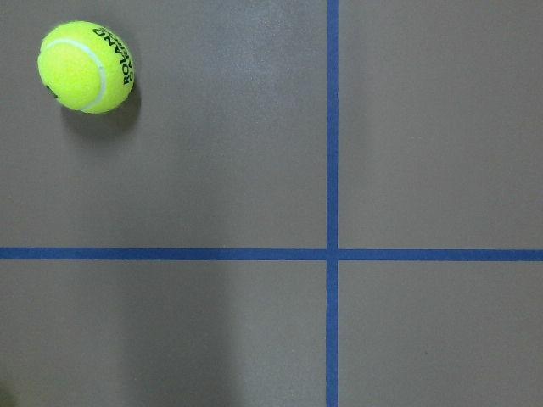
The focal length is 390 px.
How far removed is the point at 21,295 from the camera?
0.332 metres

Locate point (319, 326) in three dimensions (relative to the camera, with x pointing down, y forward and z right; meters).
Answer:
(0.108, 0.338, 0.041)

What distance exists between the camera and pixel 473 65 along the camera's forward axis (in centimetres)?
35.4

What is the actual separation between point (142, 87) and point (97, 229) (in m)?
0.129

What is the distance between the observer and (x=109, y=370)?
13.03 inches

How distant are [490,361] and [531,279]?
8.1cm

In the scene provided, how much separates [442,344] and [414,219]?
4.39 inches

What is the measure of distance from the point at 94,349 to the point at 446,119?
367 mm

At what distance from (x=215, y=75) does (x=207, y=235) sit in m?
0.141

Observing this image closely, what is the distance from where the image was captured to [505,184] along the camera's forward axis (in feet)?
1.147

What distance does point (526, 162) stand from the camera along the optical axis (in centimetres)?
35.1

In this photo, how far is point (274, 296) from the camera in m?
0.338

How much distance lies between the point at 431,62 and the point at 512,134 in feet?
0.320

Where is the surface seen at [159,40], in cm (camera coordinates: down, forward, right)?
(-14.3, 34.4, -9.8)

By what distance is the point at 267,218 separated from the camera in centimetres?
34.2

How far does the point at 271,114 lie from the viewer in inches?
13.63

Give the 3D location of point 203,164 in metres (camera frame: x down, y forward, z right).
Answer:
(-0.033, 0.342, -0.060)

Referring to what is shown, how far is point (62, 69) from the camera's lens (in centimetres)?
28.1
